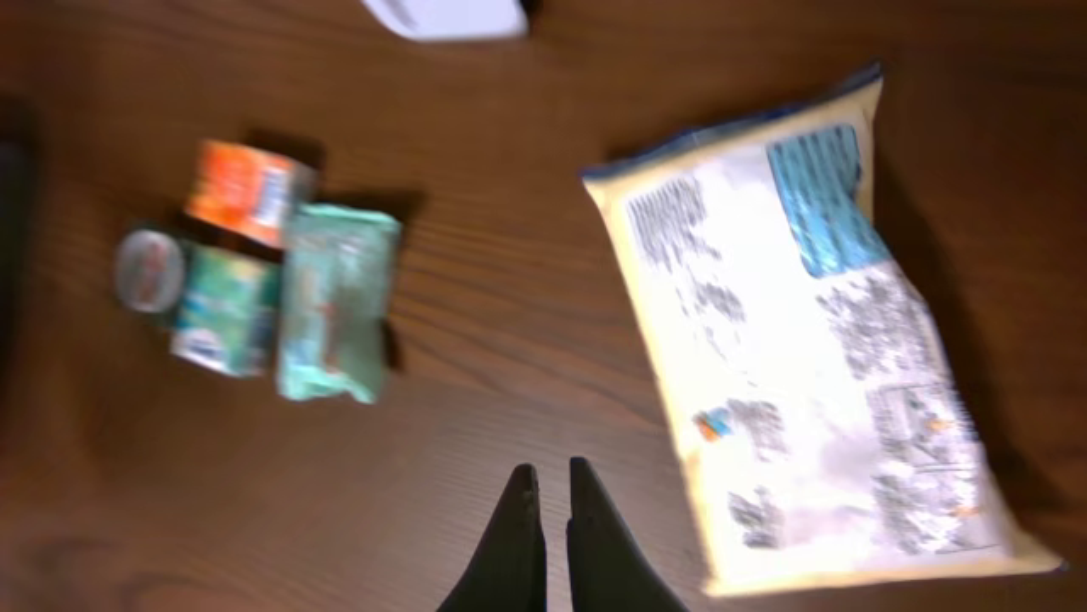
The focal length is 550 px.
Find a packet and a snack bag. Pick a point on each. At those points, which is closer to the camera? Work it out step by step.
Packet: pixel (843, 493), depth ≈ 23.4 cm
Snack bag: pixel (255, 186), depth ≈ 34.0 cm
Comparison: 23.4 < 34.0
Answer: packet
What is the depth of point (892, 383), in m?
0.226
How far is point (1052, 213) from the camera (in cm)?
24.0
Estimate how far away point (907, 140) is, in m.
0.257
